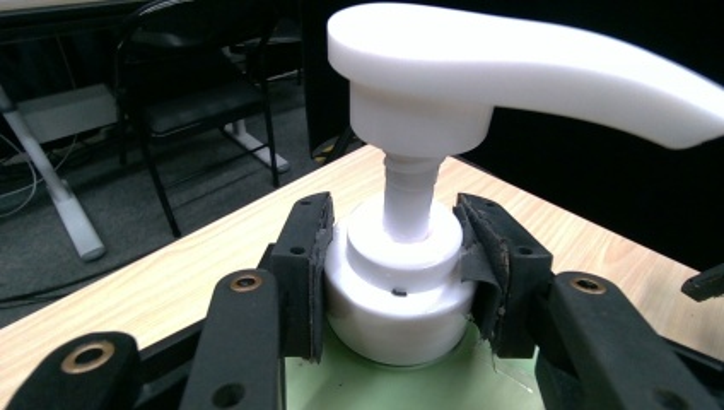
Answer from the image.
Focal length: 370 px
> What's the distance from my viewpoint to the spot at column 371, row 240? Roughly is fine. Reply in plain English.
The range from the camera to the spot at column 371, row 240 is 8 cm.
> Estimate the camera's range to the white collar located at column 397, row 296. Roughly is fine. Reply in plain English. If it isn't there, say "n/a".
From where the picture was taken, the white collar located at column 397, row 296 is about 8 cm away.
> I want to know how far the spot at column 419, row 368 is from the camera. Roughly is fine. Reply in plain English.
Relative to the camera, the spot at column 419, row 368 sits at a depth of 9 cm.
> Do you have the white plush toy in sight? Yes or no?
No.
